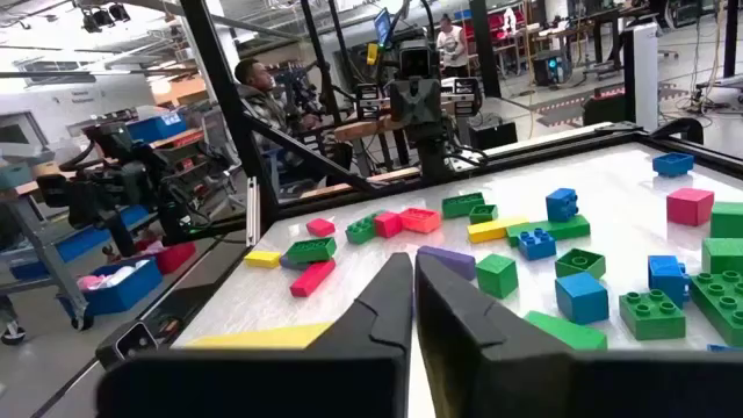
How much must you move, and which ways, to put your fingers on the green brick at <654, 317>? 200 mm to the right; 117 mm down; 138 mm forward
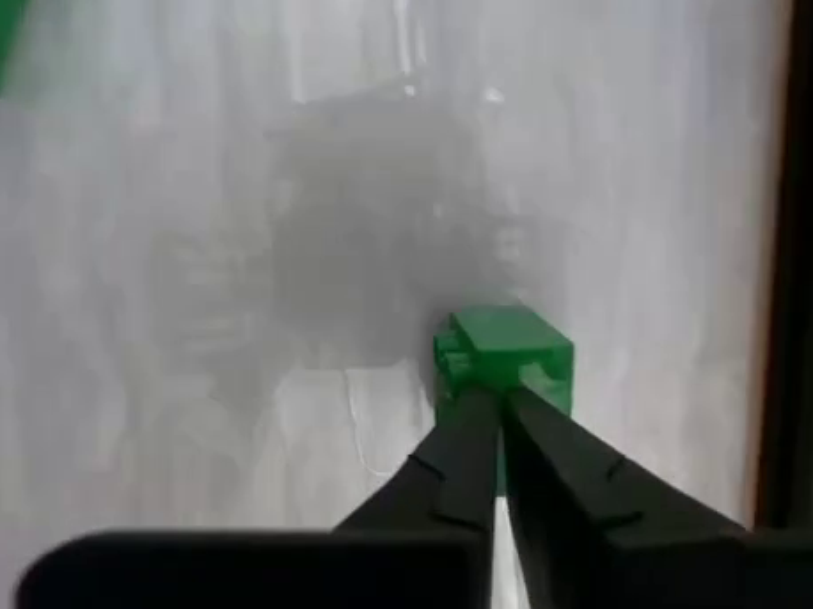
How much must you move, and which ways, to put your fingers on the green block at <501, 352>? 2 mm to the right; 12 mm up; 5 mm forward
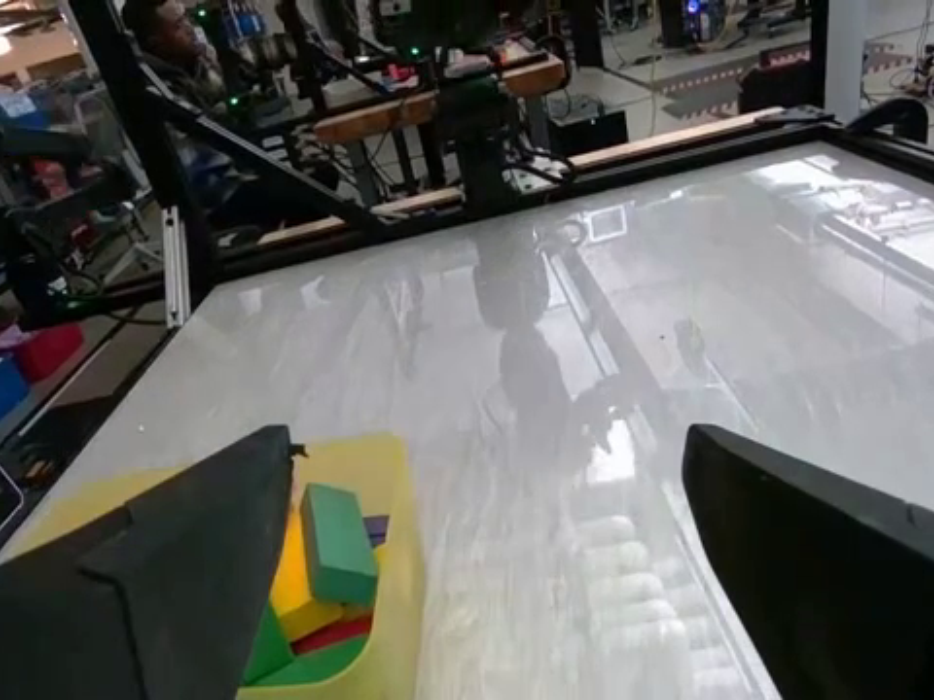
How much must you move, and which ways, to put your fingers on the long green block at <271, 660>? 67 mm to the left; 134 mm down; 85 mm forward
